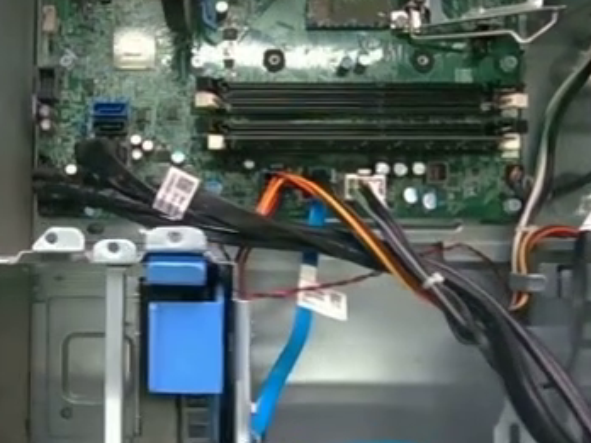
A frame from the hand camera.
Could you check if the spot at pixel x=17, y=416 is closer to the camera than 600 mm? -> yes
In this picture, how far from the camera is the spot at pixel x=218, y=175? -> 333 mm
Okay, how far behind the spot at pixel x=335, y=238 does the spot at pixel x=454, y=99 sit? -> 54 mm
Can you tell me which is farther away, the spot at pixel x=53, y=282 or the spot at pixel x=131, y=265? -> the spot at pixel x=53, y=282
distance camera the spot at pixel x=155, y=199 -> 267 mm
Estimate, in the real 3D scene, the distance from the spot at pixel x=155, y=199 to the spot at pixel x=454, y=99. -> 164 mm
